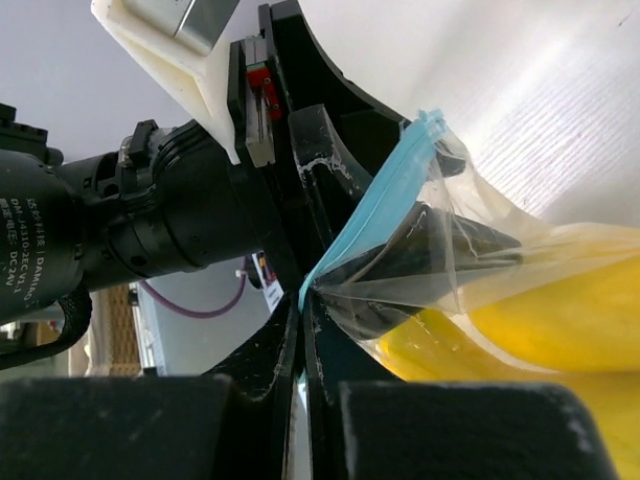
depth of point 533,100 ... 27.5 cm.
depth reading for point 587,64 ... 25.2 cm.
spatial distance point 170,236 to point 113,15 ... 7.8 cm.
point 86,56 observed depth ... 56.0 cm.
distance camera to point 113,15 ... 9.8 cm.
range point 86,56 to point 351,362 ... 64.4 cm.
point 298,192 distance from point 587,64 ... 22.0 cm.
